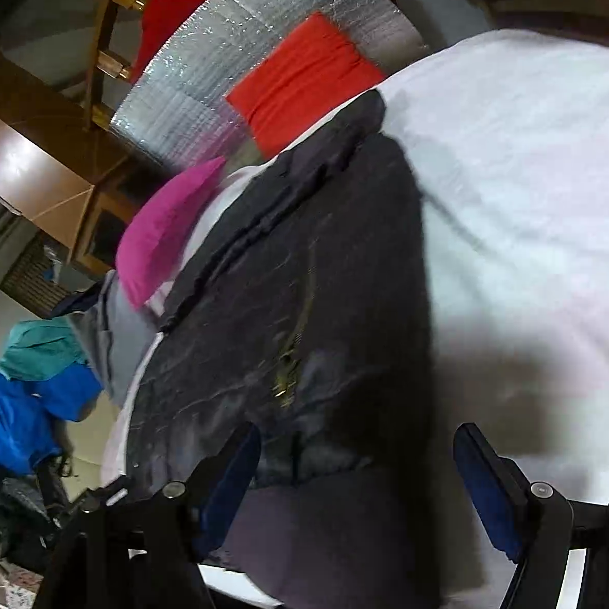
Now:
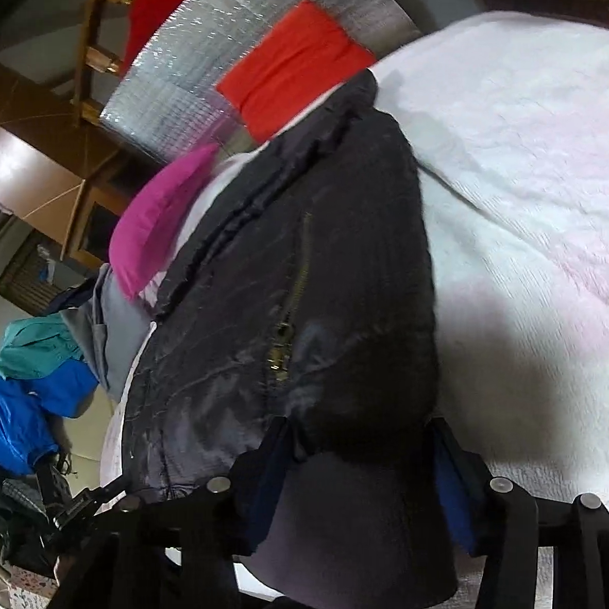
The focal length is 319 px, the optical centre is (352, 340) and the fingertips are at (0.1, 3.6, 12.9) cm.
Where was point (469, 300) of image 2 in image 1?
[466, 337]
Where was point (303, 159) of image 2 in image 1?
[311, 182]
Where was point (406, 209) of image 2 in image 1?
[409, 242]
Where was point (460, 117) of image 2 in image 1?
[464, 144]
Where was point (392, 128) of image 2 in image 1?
[398, 155]
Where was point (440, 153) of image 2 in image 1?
[444, 183]
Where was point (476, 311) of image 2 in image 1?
[472, 348]
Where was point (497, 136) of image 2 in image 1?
[500, 166]
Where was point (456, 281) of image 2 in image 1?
[454, 317]
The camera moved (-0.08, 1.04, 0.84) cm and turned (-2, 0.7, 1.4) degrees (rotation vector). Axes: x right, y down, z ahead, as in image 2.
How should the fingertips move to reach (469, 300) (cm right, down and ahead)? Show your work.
Same point in image 1: (466, 337)
Lens distortion: too large to triangulate
Depth ≈ 14.5 cm
Right of the camera ≈ 5.6 cm
Down from the camera ≈ -1.9 cm
Offset = (right, down, depth) - fingertips = (5.6, -1.9, 14.5) - (0.1, 3.6, 12.9) = (5.5, -5.5, 1.6) cm
Would the fingertips close on that exact spot? no
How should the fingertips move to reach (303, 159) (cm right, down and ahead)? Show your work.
Same point in image 1: (311, 182)
Lens distortion: too large to triangulate
Depth ≈ 25.5 cm
Right of the camera ≈ -4.5 cm
Down from the camera ≈ -16.5 cm
Offset = (right, down, depth) - fingertips = (-4.5, -16.5, 25.5) - (0.1, 3.6, 12.9) = (-4.6, -20.1, 12.6) cm
Would the fingertips close on that exact spot? no
